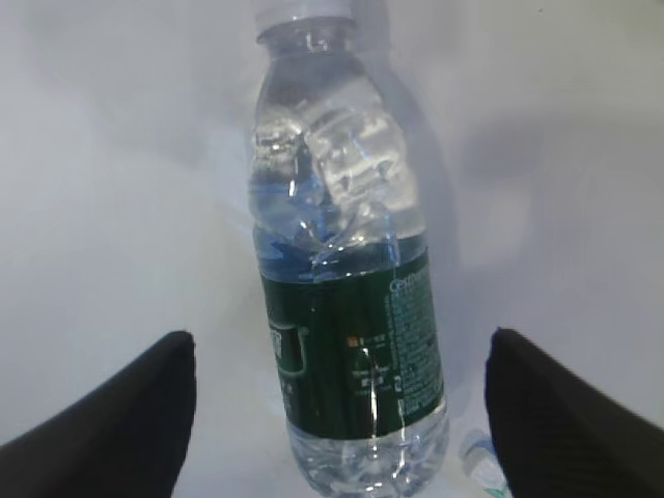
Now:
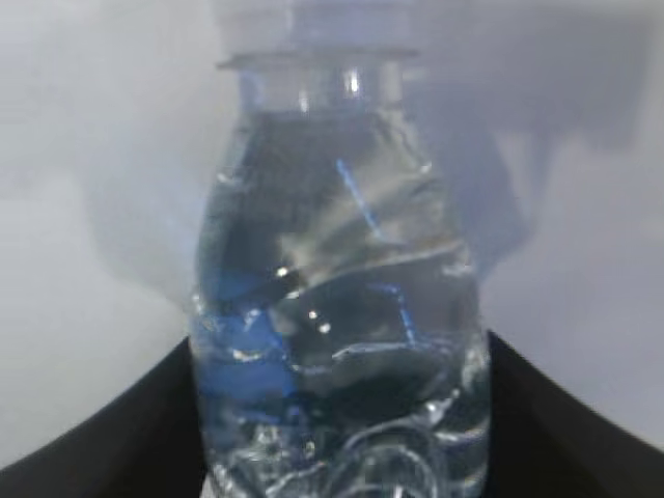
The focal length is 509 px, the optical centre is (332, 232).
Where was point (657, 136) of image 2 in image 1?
[484, 90]
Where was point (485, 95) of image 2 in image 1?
[379, 72]
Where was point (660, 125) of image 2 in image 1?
[484, 83]
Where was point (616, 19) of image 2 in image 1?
[447, 25]
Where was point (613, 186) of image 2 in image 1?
[465, 123]
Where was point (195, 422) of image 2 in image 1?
on the gripper
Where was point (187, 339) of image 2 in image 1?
on the gripper
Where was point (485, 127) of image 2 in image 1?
[382, 91]
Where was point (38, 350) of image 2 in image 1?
[112, 256]
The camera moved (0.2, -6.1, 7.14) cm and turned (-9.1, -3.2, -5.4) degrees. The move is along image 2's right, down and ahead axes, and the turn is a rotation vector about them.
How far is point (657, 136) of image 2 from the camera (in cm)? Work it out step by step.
Match in image 1: (484, 90)
Lens distortion: small
Corrected for the turn = (484, 90) rotated by (9.1, 3.2, 5.4) degrees = (543, 12)
Shift in y = 12 - 136 = -124 px
Pixels from centre = 12 - 232 = -220 px
Depth = (focal length · move down - pixels from centre · move ahead) / shift = (509 · (-6.1) - (-220) · 7.14) / (-124) = (-3104.9 - (-1570.8)) / (-124) = -1534.1 / (-124) = 12.4 cm
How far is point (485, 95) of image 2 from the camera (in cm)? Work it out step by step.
Match in image 1: (379, 72)
Lens distortion: small
Corrected for the turn = (379, 72) rotated by (9.1, 3.2, 5.4) degrees = (432, -17)
Shift in y = -17 - 95 = -112 px
Pixels from centre = -17 - 232 = -249 px
Depth = (focal length · move down - pixels from centre · move ahead) / shift = (509 · (-6.1) - (-249) · 7.14) / (-112) = (-3104.9 - (-1777.86)) / (-112) = -1327.04 / (-112) = 11.8 cm
